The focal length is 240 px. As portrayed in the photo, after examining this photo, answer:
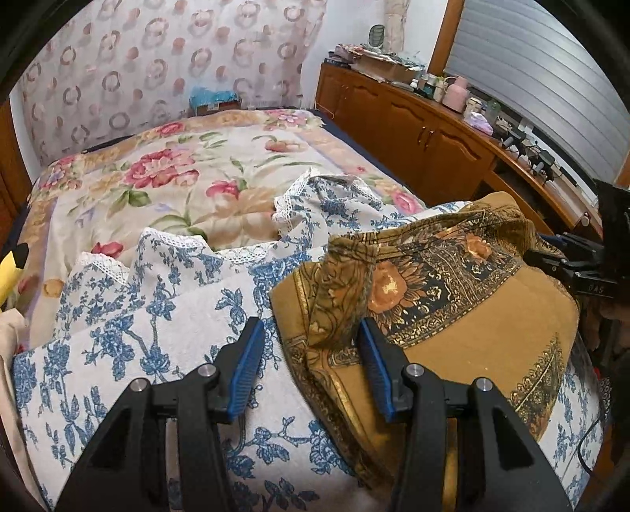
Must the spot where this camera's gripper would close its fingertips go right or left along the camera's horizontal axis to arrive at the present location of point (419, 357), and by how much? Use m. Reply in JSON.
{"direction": "right", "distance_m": 0.056}

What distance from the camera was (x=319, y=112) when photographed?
1.17 m

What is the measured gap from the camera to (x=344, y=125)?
63.32 inches

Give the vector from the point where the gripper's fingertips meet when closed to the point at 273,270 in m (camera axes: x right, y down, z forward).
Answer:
(-0.025, -0.030, 0.027)

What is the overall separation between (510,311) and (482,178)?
3.623ft

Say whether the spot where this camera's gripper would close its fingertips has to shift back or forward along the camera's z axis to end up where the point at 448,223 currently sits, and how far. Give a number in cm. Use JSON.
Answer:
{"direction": "forward", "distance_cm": 4.1}

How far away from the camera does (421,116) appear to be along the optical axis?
3.410 ft

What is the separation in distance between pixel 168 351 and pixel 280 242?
37.5 cm

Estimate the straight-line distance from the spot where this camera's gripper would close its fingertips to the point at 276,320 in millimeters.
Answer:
20

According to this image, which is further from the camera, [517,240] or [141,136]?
[141,136]

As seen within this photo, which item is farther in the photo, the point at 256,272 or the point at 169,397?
the point at 256,272

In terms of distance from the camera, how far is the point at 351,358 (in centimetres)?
10.5

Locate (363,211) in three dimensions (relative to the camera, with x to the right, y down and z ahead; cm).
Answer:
(11.7, -11.6, 53.5)

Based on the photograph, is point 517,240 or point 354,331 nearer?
point 354,331

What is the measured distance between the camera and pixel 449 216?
17.2 cm

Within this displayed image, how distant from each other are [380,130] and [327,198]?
1.05 m

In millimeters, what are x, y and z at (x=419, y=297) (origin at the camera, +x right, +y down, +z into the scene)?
(64, 21, 134)

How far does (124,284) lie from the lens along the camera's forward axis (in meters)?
0.37

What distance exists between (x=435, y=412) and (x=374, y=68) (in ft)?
5.64

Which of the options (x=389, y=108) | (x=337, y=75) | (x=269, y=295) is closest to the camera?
(x=269, y=295)

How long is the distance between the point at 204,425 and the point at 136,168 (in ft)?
2.98

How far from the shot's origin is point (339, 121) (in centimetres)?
163.1

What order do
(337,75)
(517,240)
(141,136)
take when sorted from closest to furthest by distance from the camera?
(517,240) → (141,136) → (337,75)

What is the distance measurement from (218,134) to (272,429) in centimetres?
101.0

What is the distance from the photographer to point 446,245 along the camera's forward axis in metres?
0.16

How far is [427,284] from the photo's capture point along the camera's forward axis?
0.458ft

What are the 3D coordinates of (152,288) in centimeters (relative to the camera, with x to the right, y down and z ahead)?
(-27.8, 4.5, 35.6)
